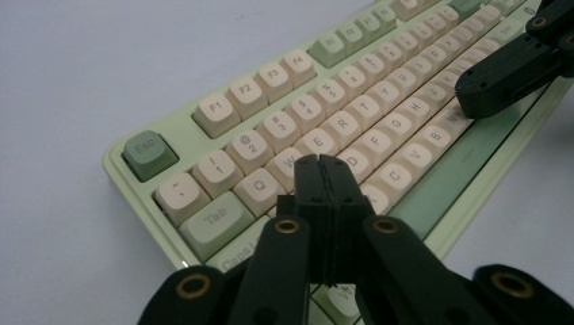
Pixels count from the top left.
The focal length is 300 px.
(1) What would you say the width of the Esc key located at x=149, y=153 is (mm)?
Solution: 20 mm
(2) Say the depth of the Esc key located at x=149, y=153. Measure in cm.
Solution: 13 cm
